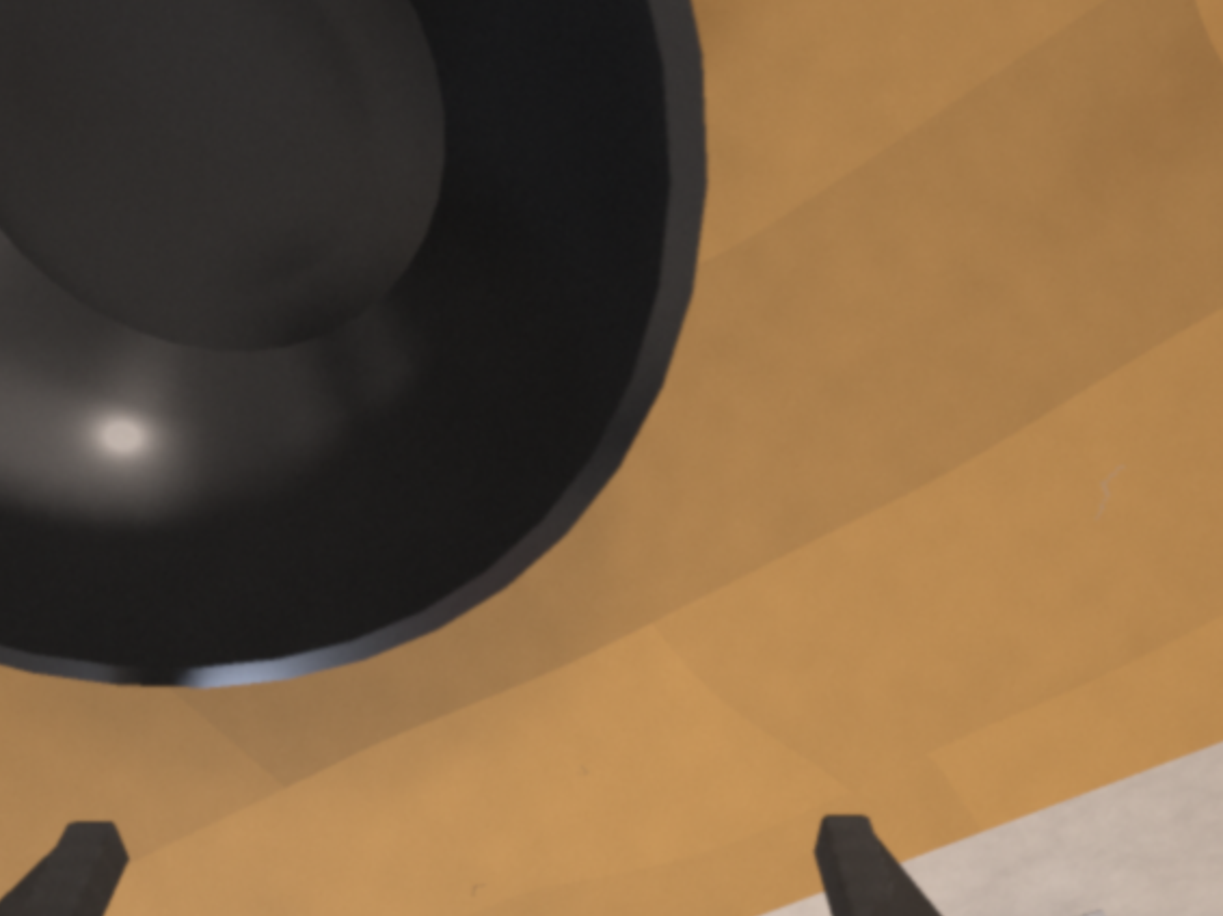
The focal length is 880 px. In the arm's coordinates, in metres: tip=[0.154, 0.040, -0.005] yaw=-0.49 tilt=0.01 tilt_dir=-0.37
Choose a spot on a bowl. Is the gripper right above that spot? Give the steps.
Bowl: pixel (221, 249)
Where the gripper would land: (492, 572)
Gap right in the image ≈ -0.031 m
Gap up in the image ≈ 0.055 m
Image right, in the arm's axes = (cos(yaw), sin(yaw)) = (cos(-0.49), sin(-0.49)) = (0.882, -0.471)
Image up, in the arm's axes = (-sin(yaw), cos(yaw)) = (0.471, 0.882)
Move = gap right × image right + gap up × image up = -0.031 × (0.882, -0.471) + 0.055 × (0.471, 0.882) = (-0.001, 0.063) m
New position = tip + move = (0.154, 0.040) + (-0.001, 0.063) = (0.153, 0.103) m
Length of the move = √((-0.001)² + 0.063²) = 0.063 m
Lined up (within 0.02 m)? 0.063 ≥ 0.02, so no
